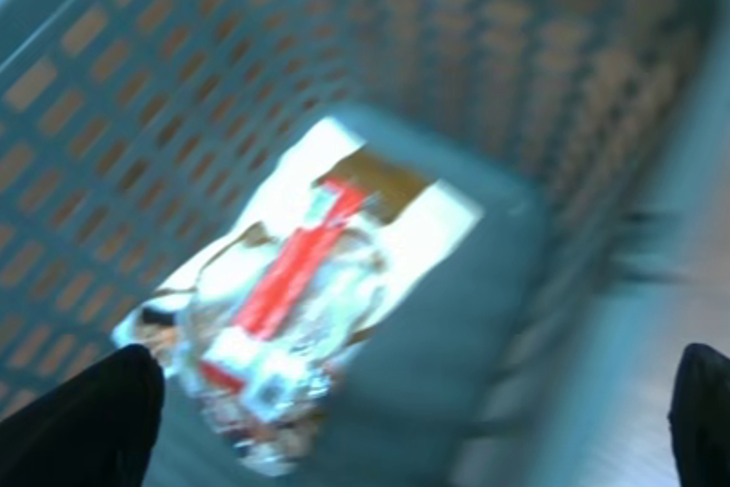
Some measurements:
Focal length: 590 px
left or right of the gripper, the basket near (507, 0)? Right!
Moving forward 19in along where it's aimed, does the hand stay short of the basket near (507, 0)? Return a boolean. false
